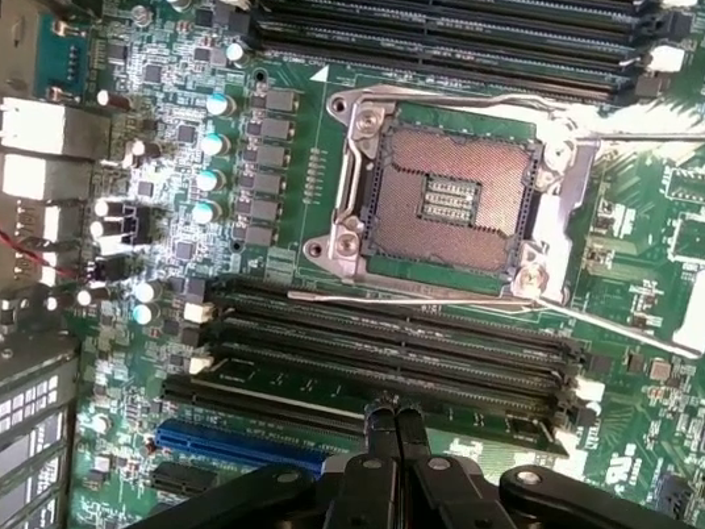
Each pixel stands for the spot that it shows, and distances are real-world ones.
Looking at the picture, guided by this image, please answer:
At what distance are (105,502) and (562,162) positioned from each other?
0.24m

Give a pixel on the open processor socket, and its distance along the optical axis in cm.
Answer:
[443, 201], 19.5 cm

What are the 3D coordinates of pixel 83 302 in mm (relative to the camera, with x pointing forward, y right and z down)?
(206, -107, 15)

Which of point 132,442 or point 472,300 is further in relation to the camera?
point 132,442

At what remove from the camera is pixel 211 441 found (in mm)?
211

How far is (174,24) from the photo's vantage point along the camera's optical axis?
0.658ft

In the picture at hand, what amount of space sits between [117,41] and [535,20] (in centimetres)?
15.9

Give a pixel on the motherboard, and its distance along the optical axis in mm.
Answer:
[674,215], 187 mm

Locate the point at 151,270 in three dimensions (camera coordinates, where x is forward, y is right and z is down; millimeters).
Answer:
(214, -83, 3)

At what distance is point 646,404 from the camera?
0.20 meters

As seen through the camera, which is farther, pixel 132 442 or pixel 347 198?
pixel 132 442

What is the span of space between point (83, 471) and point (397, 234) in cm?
17.7

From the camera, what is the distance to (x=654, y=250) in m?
0.19

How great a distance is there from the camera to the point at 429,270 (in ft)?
0.65

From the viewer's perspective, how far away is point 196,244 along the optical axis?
0.21 m

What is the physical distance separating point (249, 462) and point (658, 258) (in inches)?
7.00

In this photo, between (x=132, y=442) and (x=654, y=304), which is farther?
(x=132, y=442)

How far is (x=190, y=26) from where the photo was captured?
0.20 meters

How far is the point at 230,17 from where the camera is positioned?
18.1cm
